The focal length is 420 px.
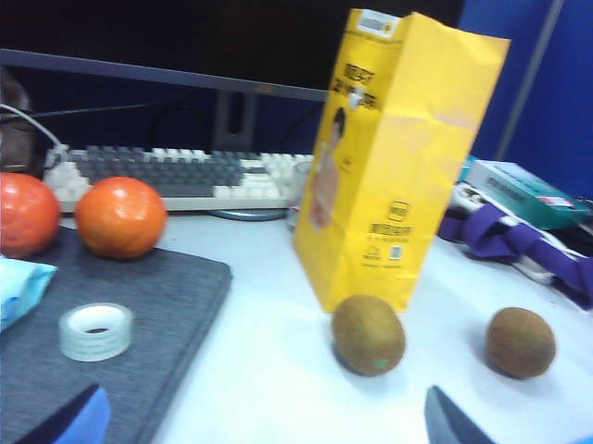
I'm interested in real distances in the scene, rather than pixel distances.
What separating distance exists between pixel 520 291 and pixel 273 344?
348mm

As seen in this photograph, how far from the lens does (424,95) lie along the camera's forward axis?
34.8 cm

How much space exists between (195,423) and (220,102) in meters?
0.47

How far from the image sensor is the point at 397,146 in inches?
14.27

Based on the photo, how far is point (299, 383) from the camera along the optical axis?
0.34m

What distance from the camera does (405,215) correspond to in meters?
0.40

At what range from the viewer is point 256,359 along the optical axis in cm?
35.2

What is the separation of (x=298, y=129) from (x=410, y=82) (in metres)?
0.43

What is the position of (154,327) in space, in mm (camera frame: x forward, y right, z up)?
(332, -118, -83)

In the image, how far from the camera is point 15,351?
0.29 metres

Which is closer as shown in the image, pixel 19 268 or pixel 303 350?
pixel 19 268

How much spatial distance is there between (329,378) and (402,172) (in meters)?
0.19

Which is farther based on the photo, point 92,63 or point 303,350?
point 92,63

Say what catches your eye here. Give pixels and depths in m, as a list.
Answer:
- kiwifruit (519, 341): 0.370 m
- bag (398, 156): 0.367 m

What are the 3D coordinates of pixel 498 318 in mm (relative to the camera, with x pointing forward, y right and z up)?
(398, 182, -90)

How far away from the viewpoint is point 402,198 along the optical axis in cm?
38.8

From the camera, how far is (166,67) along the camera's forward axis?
0.50 m

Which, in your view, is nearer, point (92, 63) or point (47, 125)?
point (92, 63)
